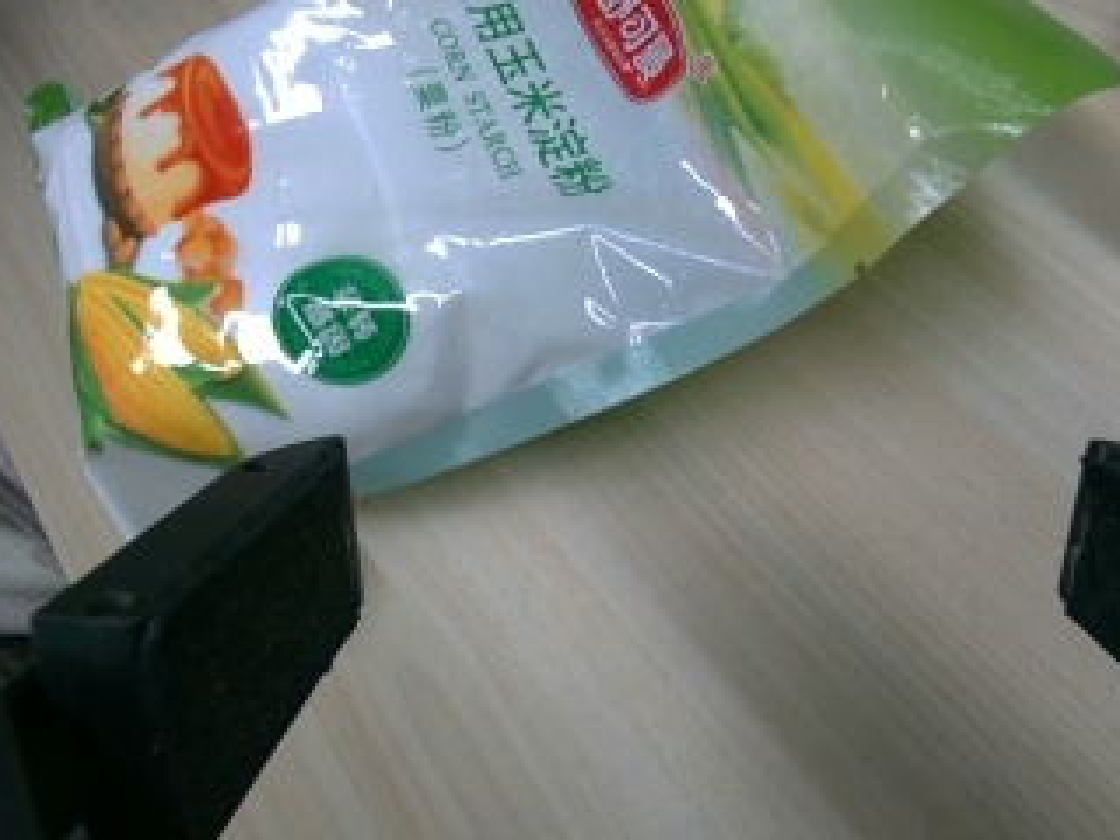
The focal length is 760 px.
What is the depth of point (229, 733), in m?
0.067
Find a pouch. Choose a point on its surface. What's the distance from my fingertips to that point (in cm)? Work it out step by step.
Where the fingertips would meet: at (702, 463), depth ≈ 11.2 cm
Pouch: at (481, 211), depth ≈ 14.9 cm
Ahead = object depth − fingertip depth = 14.9 − 11.2 = 3.7 cm
Right of the fingertips ≈ -4.0 cm
Down from the fingertips ≈ -4.7 cm
Straight-line distance = √(ahead² + right² + down²) = √(3.7² + (-4.0)² + (-4.7)²) = 7.2 cm
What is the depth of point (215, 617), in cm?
6.5
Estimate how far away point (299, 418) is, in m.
0.146
